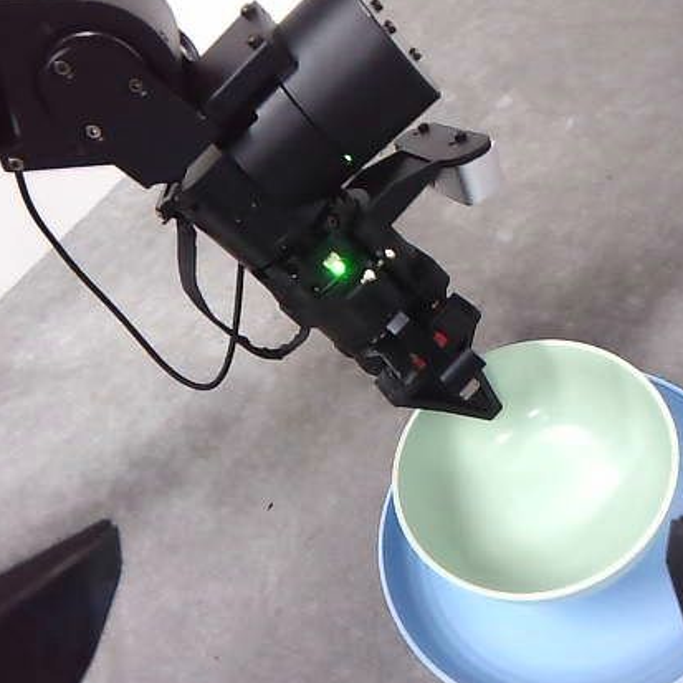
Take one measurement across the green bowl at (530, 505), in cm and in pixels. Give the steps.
Real size ~ 13.6 cm
Opposite edges: (430, 563), (651, 384)
Apparent size = sqrt((651 - 430)**2 + (563 - 384)**2) = 284 px
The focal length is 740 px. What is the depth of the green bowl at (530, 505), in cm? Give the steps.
Distance = focal length * real size / apparent size = 740 * 13.6 / 284 = 35.4 cm
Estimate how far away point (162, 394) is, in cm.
60.1
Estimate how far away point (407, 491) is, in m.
0.38
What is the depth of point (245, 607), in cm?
45.0
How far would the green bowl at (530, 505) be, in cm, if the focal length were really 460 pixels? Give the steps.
Distance = focal length * real size / apparent size = 460 * 13.6 / 284 = 22.0 cm
